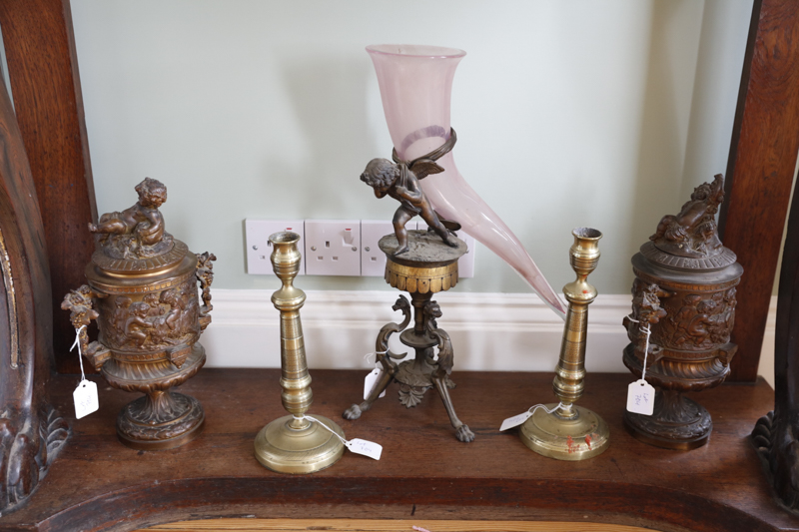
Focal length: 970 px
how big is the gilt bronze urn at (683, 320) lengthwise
about 12.0 in
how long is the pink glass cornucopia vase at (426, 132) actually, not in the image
about 15.3 in
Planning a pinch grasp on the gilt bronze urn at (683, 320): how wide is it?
about 4.8 in
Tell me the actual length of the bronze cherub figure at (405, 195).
about 5.1 in
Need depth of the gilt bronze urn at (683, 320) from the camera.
about 44.3 in
